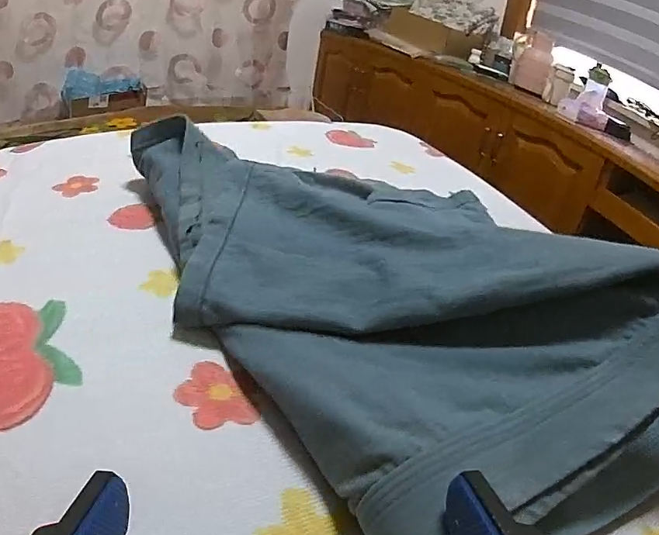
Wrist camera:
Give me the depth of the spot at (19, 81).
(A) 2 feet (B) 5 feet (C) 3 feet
(B)
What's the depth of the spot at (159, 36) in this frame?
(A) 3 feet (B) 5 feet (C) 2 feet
(B)
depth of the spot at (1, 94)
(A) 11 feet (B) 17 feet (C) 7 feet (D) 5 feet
(D)
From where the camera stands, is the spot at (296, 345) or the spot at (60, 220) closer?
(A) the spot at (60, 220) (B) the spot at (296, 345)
(B)
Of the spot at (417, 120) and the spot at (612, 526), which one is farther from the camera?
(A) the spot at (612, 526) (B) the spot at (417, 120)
(B)
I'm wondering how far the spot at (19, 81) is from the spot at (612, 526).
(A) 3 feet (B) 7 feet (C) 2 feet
(B)
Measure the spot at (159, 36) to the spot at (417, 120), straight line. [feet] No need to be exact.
3 feet
